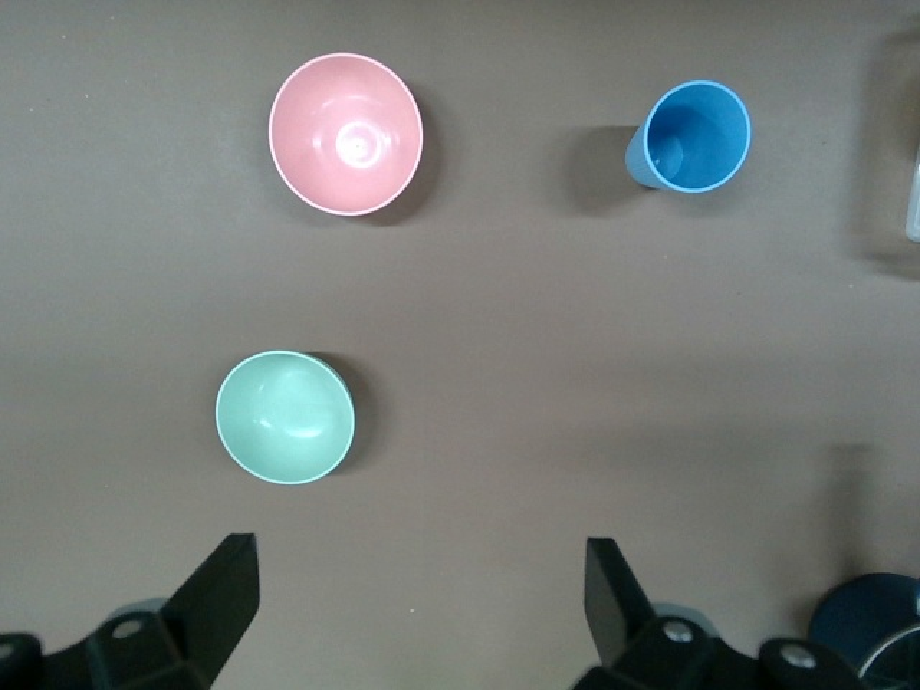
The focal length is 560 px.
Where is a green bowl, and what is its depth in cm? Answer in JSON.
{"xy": [285, 410], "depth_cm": 59.4}
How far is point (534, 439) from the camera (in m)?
0.597
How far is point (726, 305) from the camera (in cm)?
56.4
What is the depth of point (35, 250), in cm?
56.8
